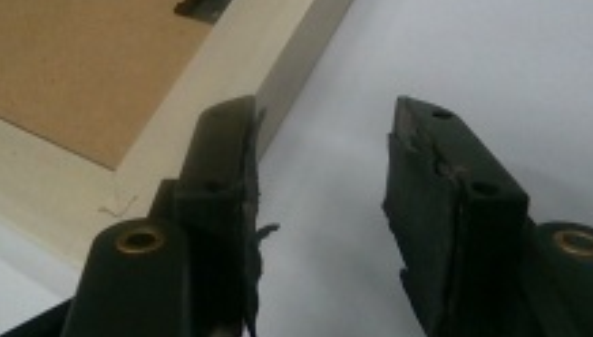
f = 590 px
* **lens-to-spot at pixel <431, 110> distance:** 98 mm
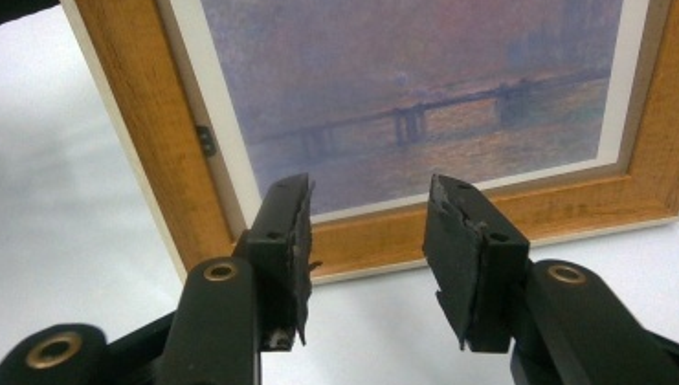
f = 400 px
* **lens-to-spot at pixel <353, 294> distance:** 201 mm
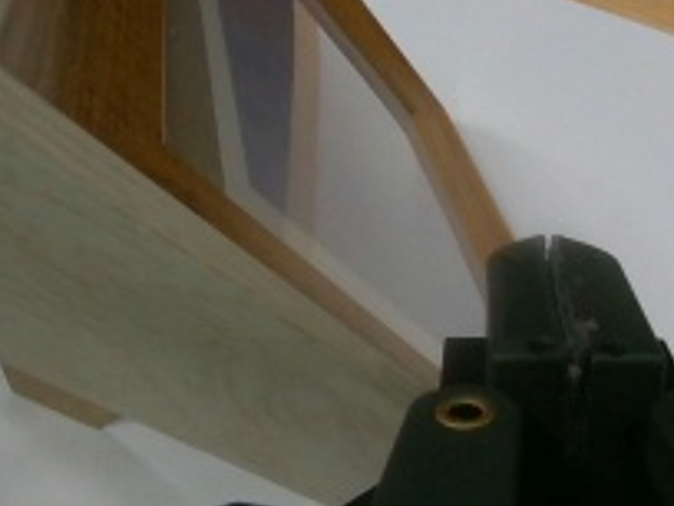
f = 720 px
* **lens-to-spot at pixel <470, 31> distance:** 417 mm
